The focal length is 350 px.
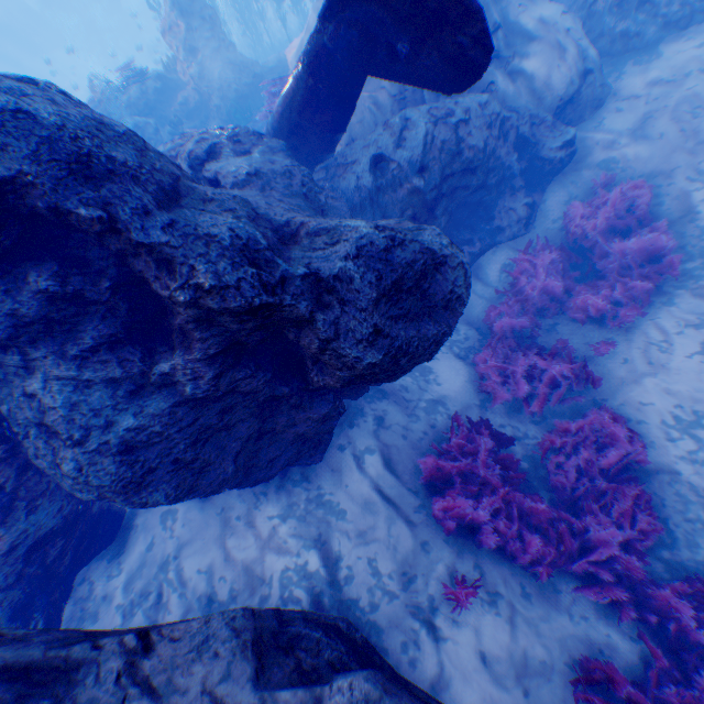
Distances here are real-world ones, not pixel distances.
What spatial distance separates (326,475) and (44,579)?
4016 millimetres

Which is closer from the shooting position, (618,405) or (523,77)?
(618,405)

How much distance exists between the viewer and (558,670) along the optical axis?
390 centimetres

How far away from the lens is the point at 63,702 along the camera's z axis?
2209 mm

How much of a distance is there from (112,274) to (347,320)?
2503mm

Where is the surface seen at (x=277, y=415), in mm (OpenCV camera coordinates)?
(-995, 848, 4719)

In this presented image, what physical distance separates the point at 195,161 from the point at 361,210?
10.3 feet

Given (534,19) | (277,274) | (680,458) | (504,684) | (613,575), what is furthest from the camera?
(534,19)

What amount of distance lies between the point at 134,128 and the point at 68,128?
496 inches

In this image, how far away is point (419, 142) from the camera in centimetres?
662

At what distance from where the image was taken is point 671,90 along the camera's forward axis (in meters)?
8.05

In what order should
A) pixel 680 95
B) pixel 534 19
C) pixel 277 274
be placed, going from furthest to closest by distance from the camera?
pixel 534 19, pixel 680 95, pixel 277 274

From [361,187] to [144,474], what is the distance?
6017 millimetres

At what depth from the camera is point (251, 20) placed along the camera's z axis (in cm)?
2111

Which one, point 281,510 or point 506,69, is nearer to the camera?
point 281,510

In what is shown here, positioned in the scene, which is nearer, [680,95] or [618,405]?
[618,405]

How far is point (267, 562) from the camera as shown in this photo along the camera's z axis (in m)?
4.98

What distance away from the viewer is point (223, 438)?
4.46 m

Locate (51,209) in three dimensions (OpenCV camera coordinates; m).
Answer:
(-2.64, -1.25, 3.09)

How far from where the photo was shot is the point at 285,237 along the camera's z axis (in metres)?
4.15

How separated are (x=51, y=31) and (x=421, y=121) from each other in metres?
53.9

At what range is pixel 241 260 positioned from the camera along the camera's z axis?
3416 millimetres

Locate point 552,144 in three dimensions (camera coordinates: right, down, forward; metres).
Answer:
(4.64, -4.80, 8.14)
